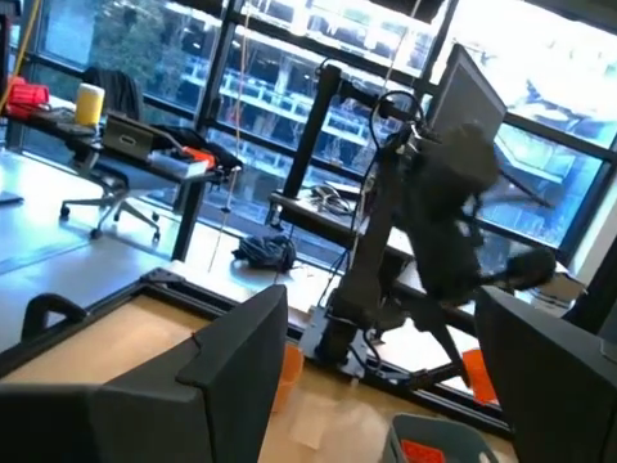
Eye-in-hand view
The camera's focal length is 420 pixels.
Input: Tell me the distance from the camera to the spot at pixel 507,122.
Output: 3.23 m
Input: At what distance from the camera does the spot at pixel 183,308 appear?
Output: 0.78 m
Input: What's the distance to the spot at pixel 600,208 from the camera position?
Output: 3.03 m
